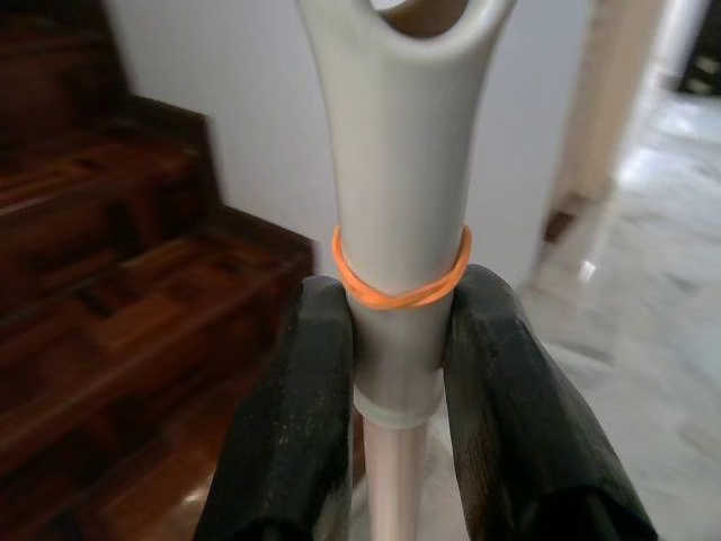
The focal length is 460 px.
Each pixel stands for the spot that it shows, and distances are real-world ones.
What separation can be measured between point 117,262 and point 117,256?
0.011 m

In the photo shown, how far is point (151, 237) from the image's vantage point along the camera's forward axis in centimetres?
91.4

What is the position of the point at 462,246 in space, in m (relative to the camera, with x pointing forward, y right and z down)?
(0.074, 0.016, -0.004)

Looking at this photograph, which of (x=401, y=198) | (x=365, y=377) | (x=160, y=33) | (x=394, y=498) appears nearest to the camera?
(x=401, y=198)

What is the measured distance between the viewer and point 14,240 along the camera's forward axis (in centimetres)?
77.4

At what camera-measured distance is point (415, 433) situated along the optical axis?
0.109 metres

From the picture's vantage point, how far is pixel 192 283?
2.754 ft

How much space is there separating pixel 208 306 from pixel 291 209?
222mm

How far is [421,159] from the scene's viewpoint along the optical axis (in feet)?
0.203

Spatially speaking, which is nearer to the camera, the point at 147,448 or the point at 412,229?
the point at 412,229

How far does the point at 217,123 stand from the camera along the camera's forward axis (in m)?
0.789

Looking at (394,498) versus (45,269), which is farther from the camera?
(45,269)

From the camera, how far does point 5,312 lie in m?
0.801

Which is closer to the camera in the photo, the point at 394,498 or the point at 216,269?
the point at 394,498

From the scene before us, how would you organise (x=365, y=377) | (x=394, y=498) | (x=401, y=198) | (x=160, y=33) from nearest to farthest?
(x=401, y=198) < (x=365, y=377) < (x=394, y=498) < (x=160, y=33)

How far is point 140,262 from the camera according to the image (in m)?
0.891

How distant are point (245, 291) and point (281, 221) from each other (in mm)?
140

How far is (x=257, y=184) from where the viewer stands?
0.804m

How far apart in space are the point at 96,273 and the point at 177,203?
0.658 feet

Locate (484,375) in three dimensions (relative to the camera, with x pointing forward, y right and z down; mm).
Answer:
(65, 17, 15)

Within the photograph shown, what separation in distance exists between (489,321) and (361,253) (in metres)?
0.023

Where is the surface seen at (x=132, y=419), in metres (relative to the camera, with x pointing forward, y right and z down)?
(0.777, -0.396, 0.257)

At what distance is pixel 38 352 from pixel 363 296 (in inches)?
35.08
